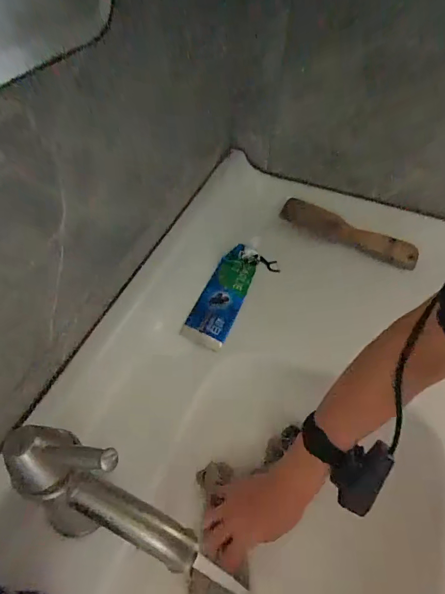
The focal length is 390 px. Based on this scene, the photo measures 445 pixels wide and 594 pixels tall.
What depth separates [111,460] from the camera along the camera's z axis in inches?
8.95

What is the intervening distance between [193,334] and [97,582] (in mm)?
348

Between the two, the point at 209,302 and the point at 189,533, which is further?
the point at 209,302

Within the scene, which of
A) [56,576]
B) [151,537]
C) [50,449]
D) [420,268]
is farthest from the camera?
[420,268]

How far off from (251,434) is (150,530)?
0.328 meters

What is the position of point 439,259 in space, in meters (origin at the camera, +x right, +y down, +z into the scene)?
(0.376, -0.065, 0.669)

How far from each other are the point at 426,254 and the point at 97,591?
2.317 ft

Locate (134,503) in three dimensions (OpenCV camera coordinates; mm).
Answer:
(-66, 157, 293)

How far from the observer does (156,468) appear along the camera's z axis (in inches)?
22.55

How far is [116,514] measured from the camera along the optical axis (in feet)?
0.935

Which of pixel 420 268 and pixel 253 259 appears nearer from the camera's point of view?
pixel 253 259

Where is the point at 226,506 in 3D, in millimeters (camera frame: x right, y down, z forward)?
(5, 245, 449)

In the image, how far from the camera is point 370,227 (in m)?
0.681

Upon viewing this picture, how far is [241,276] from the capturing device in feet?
1.893

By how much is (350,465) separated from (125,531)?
22.3cm

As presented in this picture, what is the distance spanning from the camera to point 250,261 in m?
0.590

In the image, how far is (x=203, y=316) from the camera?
531mm

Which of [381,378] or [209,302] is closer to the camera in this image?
[381,378]

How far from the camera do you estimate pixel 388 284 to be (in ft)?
2.306

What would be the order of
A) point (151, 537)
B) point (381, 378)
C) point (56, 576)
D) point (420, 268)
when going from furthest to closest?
point (420, 268), point (56, 576), point (381, 378), point (151, 537)

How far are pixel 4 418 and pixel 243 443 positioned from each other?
1.201 ft

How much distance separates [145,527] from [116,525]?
0.070 ft

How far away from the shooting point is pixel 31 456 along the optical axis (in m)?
0.250
